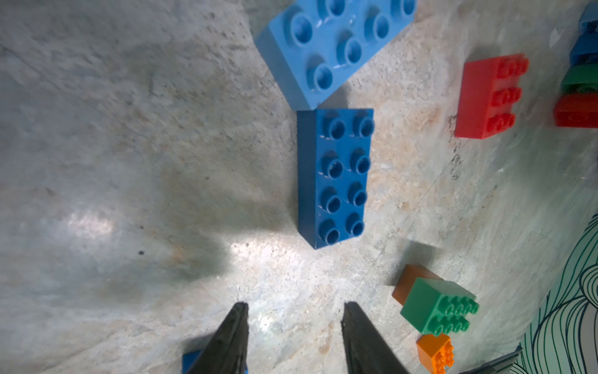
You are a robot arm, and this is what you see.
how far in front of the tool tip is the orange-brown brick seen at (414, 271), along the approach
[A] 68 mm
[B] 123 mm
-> [A] 68 mm
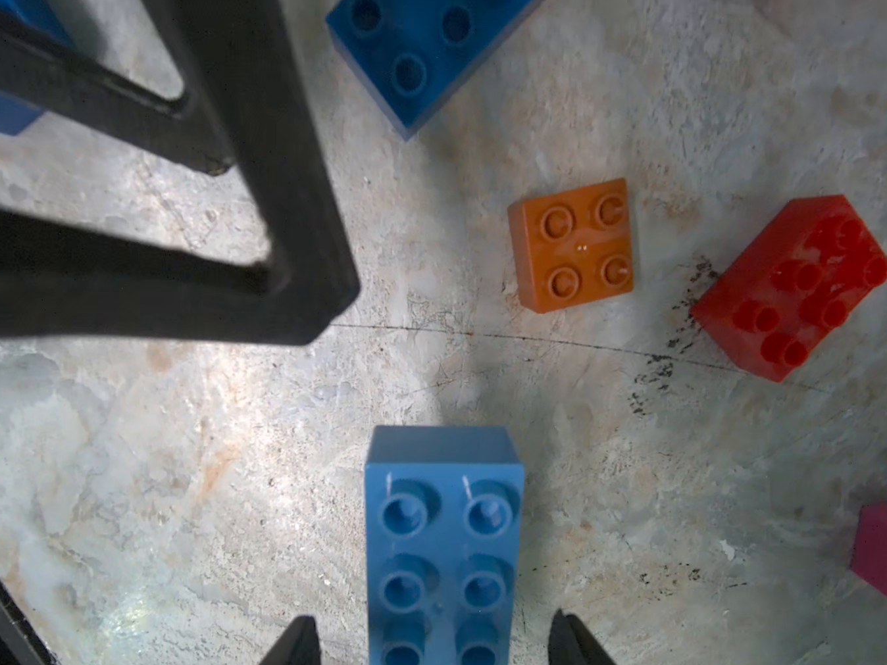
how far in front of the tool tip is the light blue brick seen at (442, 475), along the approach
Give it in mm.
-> 18 mm
